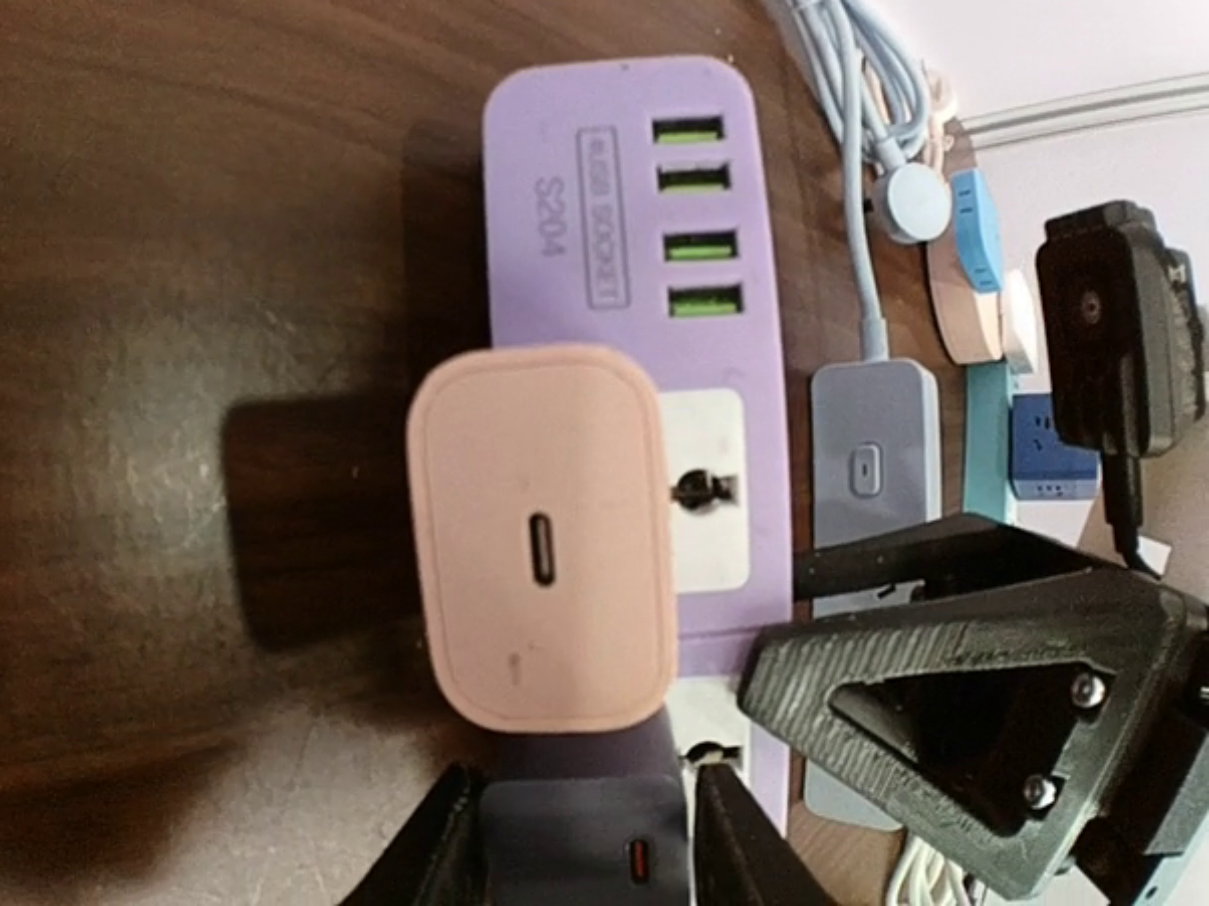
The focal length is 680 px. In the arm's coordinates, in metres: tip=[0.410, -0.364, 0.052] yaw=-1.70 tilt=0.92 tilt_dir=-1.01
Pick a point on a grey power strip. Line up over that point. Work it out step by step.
Grey power strip: pixel (876, 412)
Going straight down, the gripper lands at: (590, 794)
Gap right in the picture ≈ 0.155 m
Gap up in the picture ≈ 0.078 m
Picture right, in the arm's axes = (cos(yaw), sin(yaw)) = (cos(-1.70), sin(-1.70)) = (-0.129, -0.992)
Picture up, in the arm's axes = (-sin(yaw), cos(yaw)) = (0.992, -0.129)
Move = gap right × picture right + gap up × picture up = 0.155 × (-0.129, -0.992) + 0.078 × (0.992, -0.129) = (0.057, -0.164) m
Target = tip + move = (0.410, -0.364) + (0.057, -0.164) = (0.467, -0.528) m
Distance to move = √(0.057² + (-0.164)²) = 0.174 m
Lined up before moving (within 0.02 m)? 0.174 ≥ 0.02, so no
